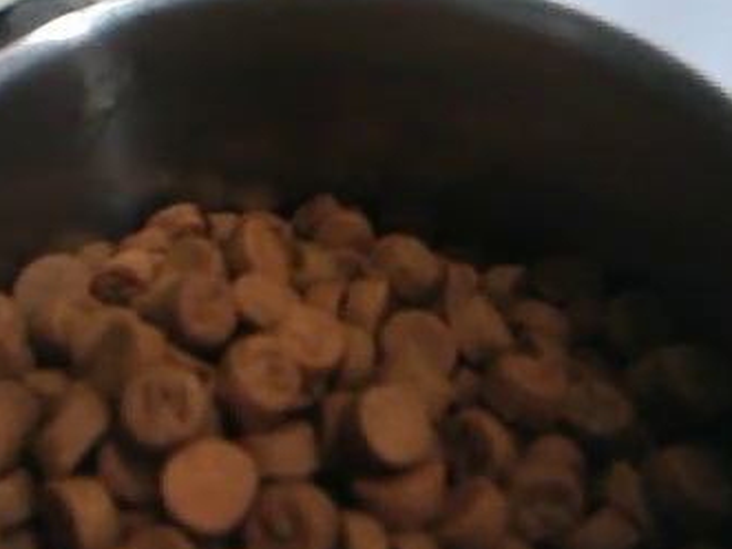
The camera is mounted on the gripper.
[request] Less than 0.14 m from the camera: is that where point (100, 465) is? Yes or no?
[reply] Yes
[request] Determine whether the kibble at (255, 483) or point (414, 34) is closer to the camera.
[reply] The kibble at (255, 483)
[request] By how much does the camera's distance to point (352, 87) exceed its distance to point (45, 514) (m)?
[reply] About 0.030 m
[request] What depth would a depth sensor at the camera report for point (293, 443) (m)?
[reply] About 0.090 m
